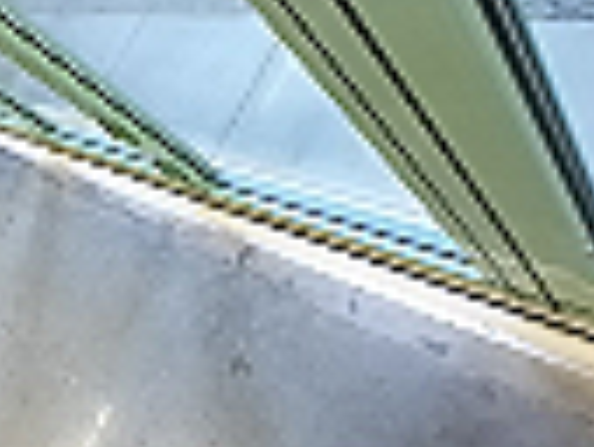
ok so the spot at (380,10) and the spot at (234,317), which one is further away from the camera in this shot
spot at (234,317)

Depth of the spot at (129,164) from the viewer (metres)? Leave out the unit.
1.86

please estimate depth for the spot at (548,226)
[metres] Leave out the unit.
0.81

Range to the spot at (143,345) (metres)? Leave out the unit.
1.63

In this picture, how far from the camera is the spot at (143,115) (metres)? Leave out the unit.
1.41

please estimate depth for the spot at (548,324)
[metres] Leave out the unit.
1.13

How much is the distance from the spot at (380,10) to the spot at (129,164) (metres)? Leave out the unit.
1.44

